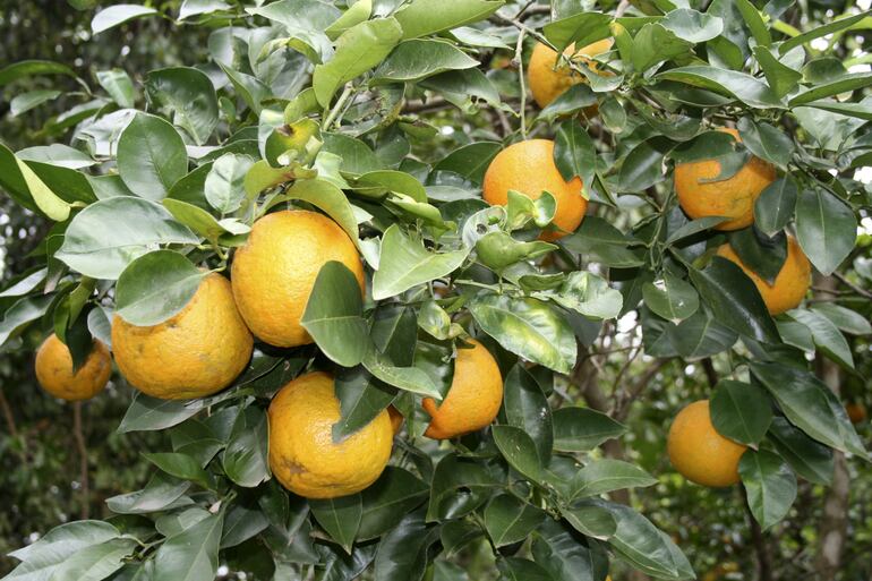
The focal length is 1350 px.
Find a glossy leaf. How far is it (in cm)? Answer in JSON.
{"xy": [527, 330], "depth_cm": 83.6}
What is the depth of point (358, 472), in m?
0.834
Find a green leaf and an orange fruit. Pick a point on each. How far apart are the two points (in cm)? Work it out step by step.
Green leaf: at (118, 236), depth ~ 77.9 cm
Orange fruit: at (186, 345), depth ~ 79.0 cm
Gap in the image plane ~ 7.4 cm
Depth gap = 79.0 - 77.9 = 1.1 cm
Total distance = sqrt(gap in the image plane**2 + depth gap**2) = sqrt(7.4**2 + 1.1**2) = 7.5 cm
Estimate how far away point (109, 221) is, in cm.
77.8
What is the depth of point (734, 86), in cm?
92.6
